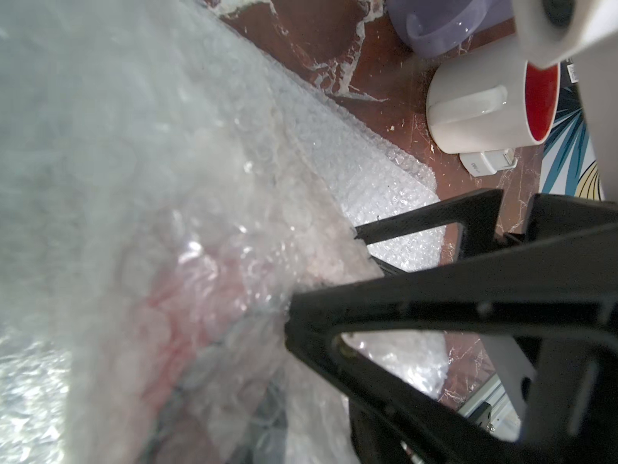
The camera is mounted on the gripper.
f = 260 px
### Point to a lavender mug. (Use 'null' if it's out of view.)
(442,24)

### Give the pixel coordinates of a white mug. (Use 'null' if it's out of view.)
(482,109)

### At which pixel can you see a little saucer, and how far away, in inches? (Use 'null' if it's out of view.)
null

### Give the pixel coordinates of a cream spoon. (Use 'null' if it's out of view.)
null

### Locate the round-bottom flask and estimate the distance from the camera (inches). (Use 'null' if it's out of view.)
null

